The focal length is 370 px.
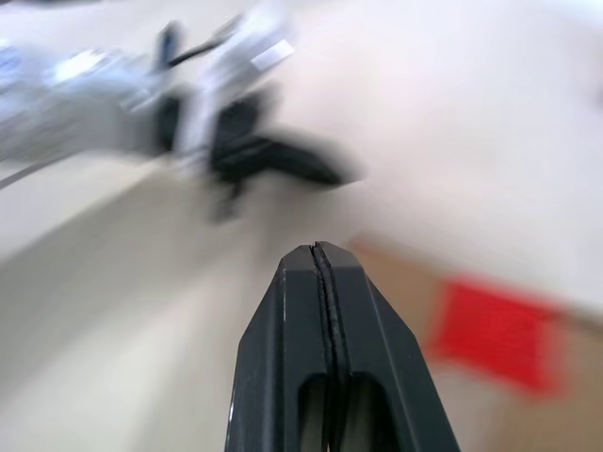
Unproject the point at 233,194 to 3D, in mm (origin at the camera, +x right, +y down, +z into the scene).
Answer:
(-43, -22, 260)

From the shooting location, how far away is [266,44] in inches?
8.20

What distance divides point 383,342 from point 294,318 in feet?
0.05

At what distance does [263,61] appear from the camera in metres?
0.21

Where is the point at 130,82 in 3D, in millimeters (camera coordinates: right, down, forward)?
(-94, -82, 211)

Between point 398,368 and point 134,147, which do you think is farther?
point 134,147

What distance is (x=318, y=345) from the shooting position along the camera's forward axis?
2.38 inches

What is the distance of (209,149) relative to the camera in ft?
0.71

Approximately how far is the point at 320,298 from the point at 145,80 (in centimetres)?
19.9

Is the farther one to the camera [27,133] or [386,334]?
[27,133]

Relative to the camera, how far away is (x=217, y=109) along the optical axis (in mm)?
215

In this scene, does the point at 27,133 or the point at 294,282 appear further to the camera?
the point at 27,133

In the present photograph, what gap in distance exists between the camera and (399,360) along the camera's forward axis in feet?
0.20

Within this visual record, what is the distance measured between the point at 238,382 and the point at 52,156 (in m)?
0.21

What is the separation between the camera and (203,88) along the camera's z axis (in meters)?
0.21

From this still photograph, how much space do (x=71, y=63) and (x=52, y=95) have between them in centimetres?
2.2

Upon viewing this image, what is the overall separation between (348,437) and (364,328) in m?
0.02

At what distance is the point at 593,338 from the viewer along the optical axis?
0.21m

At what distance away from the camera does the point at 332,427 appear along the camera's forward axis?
0.208 feet

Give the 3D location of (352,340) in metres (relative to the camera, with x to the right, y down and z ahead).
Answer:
(0.009, 0.019, 0.061)

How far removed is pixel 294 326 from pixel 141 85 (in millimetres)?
200
